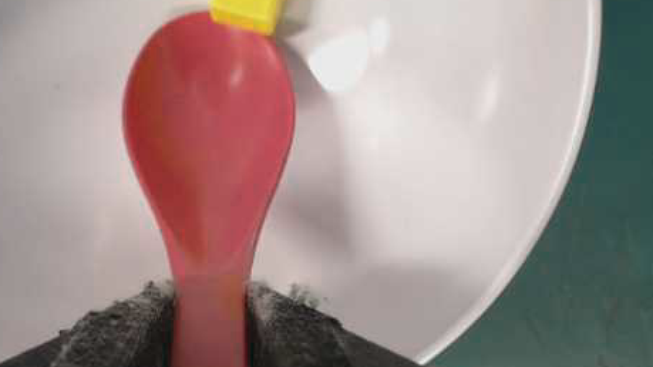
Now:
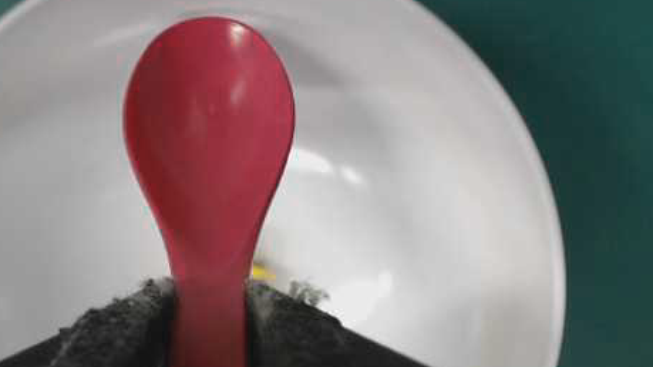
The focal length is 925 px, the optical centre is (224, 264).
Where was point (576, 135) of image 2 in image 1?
out of view
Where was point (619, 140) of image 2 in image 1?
out of view
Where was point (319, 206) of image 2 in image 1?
out of view
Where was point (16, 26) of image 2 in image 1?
out of view
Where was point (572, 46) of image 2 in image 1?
out of view
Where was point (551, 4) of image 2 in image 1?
out of view
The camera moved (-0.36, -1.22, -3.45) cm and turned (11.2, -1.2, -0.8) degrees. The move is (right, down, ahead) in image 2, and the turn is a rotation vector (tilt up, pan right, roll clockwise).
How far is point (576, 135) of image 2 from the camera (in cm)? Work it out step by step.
Same point in image 1: out of view, so can't triangulate
Depth ≈ 27.3 cm
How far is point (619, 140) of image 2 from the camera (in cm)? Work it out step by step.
Same point in image 1: out of view, so can't triangulate
Depth ≈ 27.2 cm
